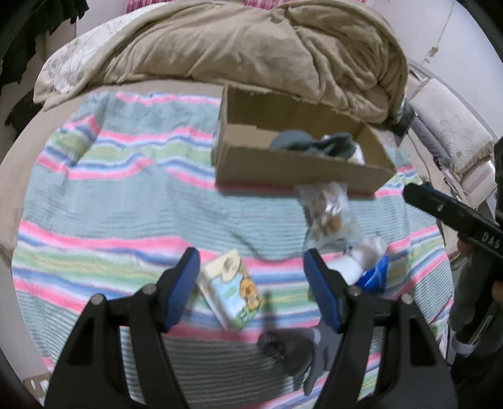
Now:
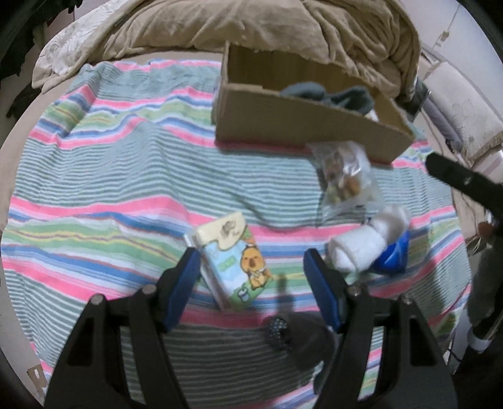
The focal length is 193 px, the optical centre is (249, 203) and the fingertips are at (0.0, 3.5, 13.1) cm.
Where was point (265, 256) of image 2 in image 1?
[259, 284]
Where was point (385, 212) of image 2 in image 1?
[363, 244]
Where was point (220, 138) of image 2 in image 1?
[220, 181]
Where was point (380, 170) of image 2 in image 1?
[363, 202]
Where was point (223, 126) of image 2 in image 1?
[222, 172]
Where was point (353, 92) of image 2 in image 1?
[337, 139]
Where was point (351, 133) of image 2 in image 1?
[335, 174]
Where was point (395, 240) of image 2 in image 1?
[373, 266]
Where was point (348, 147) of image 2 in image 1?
[331, 189]
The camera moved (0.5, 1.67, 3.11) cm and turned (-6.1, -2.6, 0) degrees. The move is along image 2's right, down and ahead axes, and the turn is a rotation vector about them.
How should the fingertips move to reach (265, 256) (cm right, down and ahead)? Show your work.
Match in image 1: (259, 284)
Lens distortion: small
Corrected for the turn = (259, 284) rotated by (6.1, 2.6, 0) degrees = (267, 261)
Shift in y = 261 - 256 = 5 px, too small to triangulate
Depth ~ 16.1 cm
Right of the camera ~ 1.3 cm
Down from the camera ~ 4.6 cm
Offset = (right, down, depth) - fingertips = (1.3, 4.6, 16.1) - (0.0, 3.5, 13.1) = (1.3, 1.1, 3.0) cm
Between the fingers? no
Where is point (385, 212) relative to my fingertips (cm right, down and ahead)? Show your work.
Match in image 1: (363, 244)
Lens distortion: too large to triangulate
Depth ~ 14.8 cm
Right of the camera ~ 12.7 cm
Down from the camera ~ 0.9 cm
Offset = (right, down, depth) - fingertips = (12.7, 0.9, 14.8) - (0.0, 3.5, 13.1) = (12.7, -2.6, 1.7) cm
Between the fingers? no
